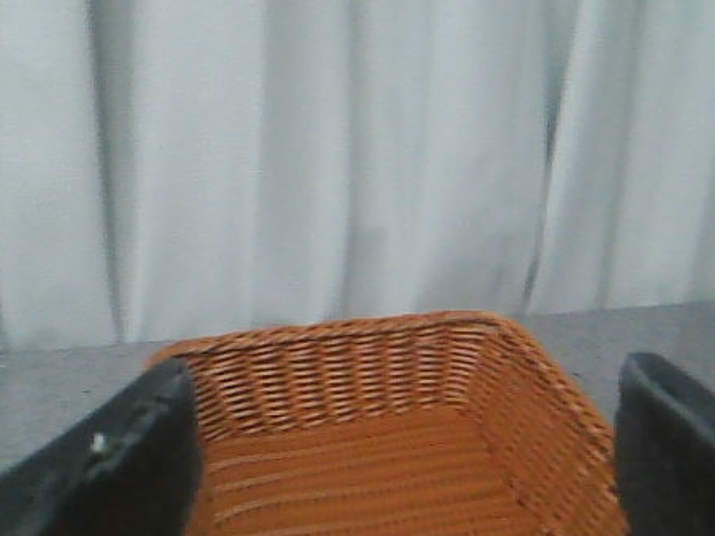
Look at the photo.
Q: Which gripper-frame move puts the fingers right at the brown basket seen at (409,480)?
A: To bring the fingertips to the brown basket, the gripper must move 0.007 meters right, 0.227 meters down and 0.280 meters forward.
